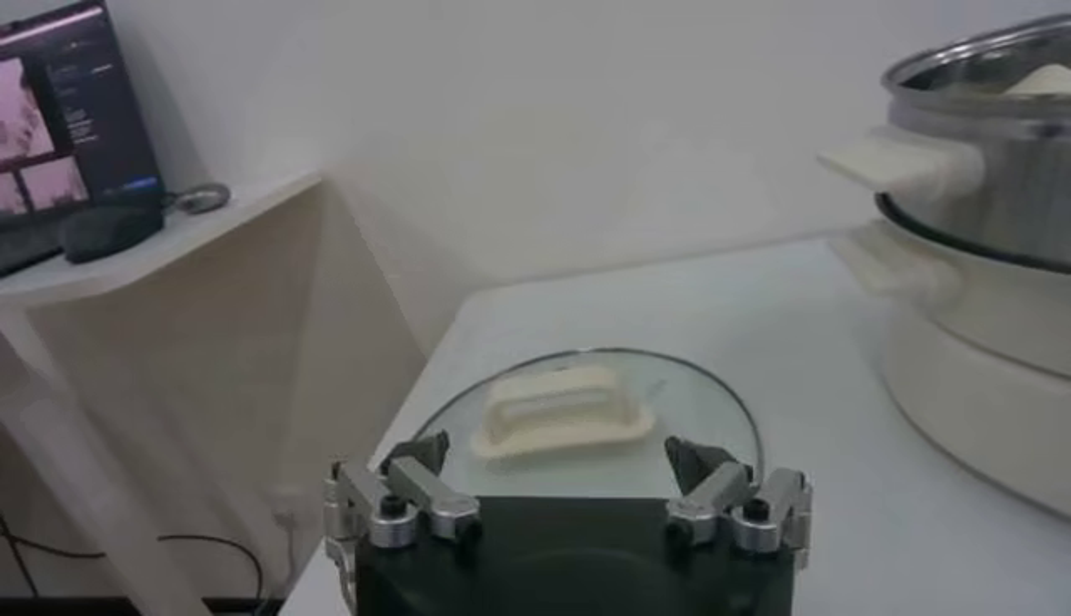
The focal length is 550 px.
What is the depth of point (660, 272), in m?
0.673
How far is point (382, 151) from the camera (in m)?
0.713
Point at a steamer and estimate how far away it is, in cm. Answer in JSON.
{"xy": [988, 186], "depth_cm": 24.8}
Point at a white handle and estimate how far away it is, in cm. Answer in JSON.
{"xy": [561, 410], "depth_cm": 39.8}
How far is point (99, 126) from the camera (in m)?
0.709
